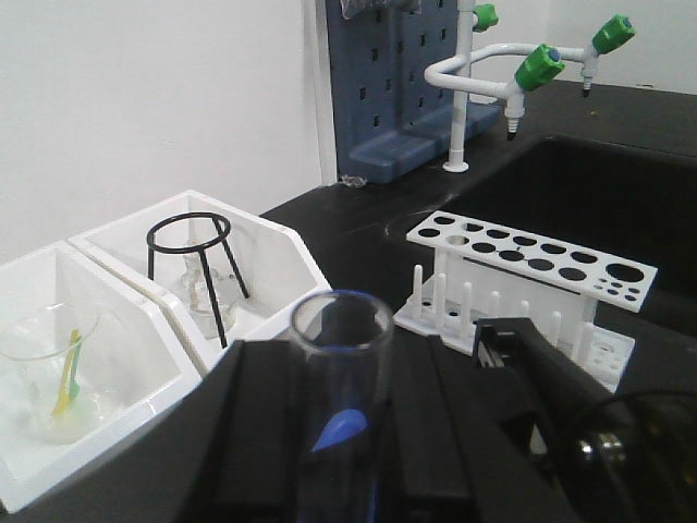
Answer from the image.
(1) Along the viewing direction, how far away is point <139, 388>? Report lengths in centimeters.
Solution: Approximately 48.3 cm.
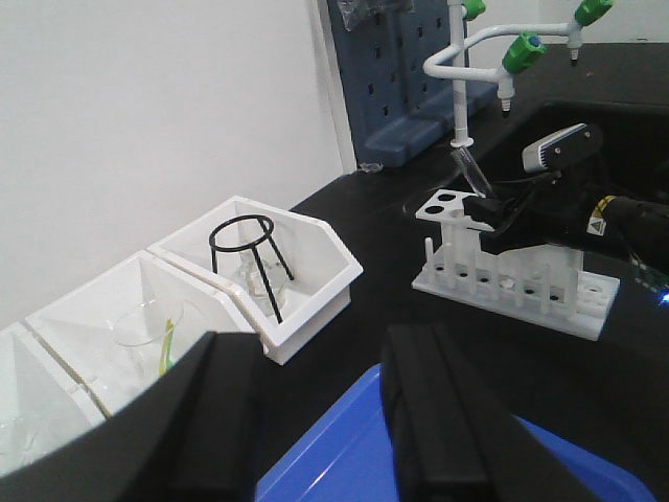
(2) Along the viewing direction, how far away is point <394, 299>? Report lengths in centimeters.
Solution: Approximately 66.8 cm.
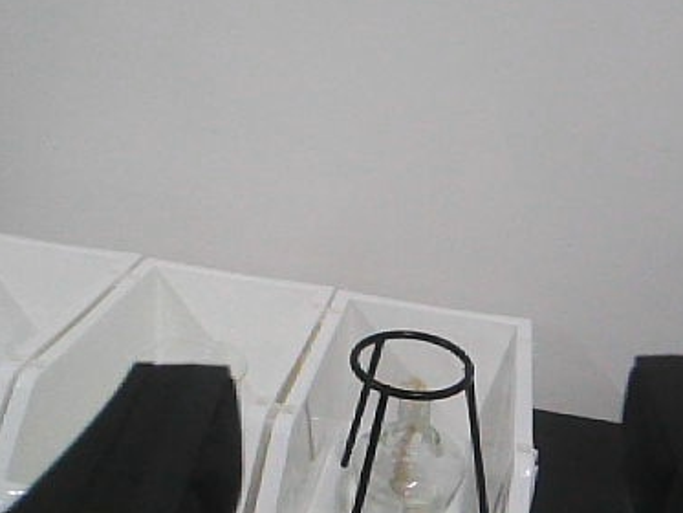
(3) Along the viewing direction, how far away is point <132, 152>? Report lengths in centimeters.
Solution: Approximately 78.7 cm.
